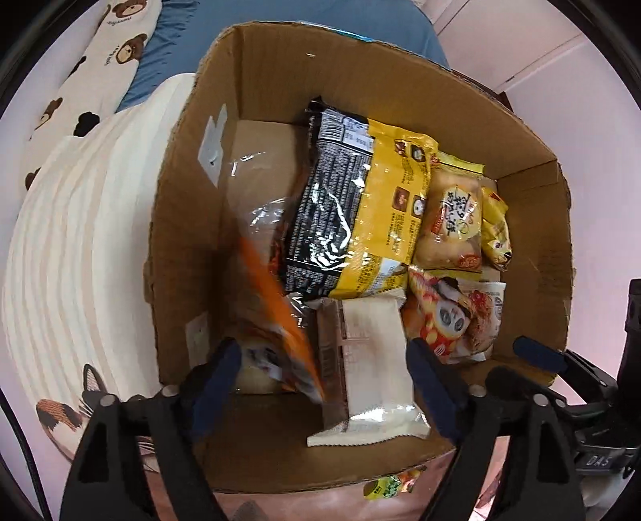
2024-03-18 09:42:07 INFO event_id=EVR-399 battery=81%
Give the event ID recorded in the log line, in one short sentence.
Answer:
The event ID is EVR-399.
Is it more than 300 millimeters from the camera to the point seen at [376, 361]? (Y/N)
Answer:
N.
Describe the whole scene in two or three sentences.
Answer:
The camera looks down into an open cardboard box holding several colourful plastic packets. A white striped fabric item with animal designs lies to the left, with a blue cloth behind it. Black gripper parts with blue tips reach in from the bottom and right.
Tell me how far into the scene the orange packet seen at [276, 317] sits, measured from the camera.
Answer:
147 millimeters.
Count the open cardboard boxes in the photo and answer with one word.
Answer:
One
Estimate how far from the lens the spot at pixel [248, 429] is.
Answer:
134 millimeters.
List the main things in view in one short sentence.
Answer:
A cardboard box of snack packets, a striped white fabric item, a blue cloth and black gripper parts are in view.
